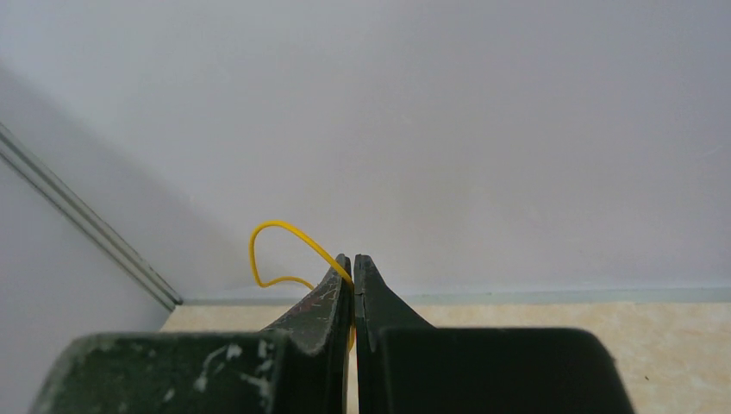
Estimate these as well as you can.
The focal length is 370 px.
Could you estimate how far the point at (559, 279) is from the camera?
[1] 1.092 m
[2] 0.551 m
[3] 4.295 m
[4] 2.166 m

2

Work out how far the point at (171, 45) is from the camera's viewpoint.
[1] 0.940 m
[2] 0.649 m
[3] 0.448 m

3

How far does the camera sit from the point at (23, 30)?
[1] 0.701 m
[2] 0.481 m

2

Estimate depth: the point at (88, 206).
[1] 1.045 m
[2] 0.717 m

2

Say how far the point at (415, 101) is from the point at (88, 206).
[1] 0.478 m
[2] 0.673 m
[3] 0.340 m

2

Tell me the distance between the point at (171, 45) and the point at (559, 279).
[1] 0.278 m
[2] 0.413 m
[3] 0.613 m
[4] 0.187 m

3

